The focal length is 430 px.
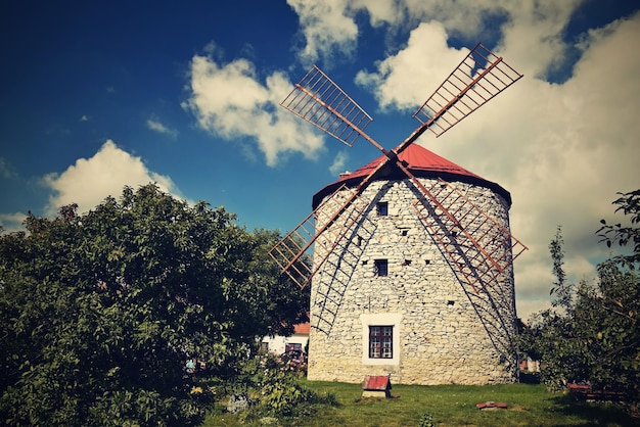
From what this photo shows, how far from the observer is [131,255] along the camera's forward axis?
529 inches

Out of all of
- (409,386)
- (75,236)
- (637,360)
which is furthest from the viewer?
(409,386)

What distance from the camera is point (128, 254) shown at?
44.6 ft

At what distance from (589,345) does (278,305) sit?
62.4ft

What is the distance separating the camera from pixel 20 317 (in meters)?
12.5

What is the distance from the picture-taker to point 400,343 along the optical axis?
757 inches

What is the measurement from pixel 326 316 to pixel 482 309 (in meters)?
7.19

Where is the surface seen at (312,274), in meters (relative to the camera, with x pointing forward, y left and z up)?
(21.58, 0.38, -3.03)

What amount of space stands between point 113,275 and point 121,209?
229 centimetres

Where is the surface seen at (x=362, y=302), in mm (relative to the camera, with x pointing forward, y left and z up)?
(20297, -1986, -4188)

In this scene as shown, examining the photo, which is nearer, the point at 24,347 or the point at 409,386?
the point at 24,347

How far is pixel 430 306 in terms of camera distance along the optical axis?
1934 centimetres

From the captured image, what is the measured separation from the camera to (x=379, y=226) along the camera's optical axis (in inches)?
822

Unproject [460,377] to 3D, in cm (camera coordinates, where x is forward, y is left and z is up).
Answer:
(1859, -603, -704)

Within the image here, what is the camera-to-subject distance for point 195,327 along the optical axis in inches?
564

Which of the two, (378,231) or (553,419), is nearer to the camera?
(553,419)

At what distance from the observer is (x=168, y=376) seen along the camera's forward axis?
13.4m

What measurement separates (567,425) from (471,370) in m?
6.94

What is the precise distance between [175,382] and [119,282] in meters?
3.73

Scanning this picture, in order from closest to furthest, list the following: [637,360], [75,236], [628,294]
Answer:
1. [637,360]
2. [628,294]
3. [75,236]

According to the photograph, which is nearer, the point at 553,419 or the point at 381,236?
the point at 553,419

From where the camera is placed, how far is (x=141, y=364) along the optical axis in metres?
13.7

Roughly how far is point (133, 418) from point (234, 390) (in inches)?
123
